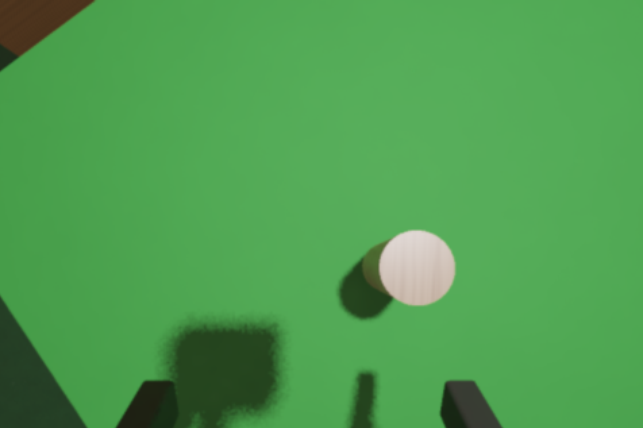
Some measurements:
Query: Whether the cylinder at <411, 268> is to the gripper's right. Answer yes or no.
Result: yes
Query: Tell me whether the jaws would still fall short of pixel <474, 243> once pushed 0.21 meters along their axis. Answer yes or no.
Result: no
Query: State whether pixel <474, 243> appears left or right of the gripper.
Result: Easy: right.
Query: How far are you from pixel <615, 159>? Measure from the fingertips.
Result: Estimated at 21.2 centimeters.
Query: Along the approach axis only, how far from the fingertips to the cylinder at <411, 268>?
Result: 3.8 centimeters forward.
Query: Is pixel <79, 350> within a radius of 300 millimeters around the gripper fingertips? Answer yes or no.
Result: yes
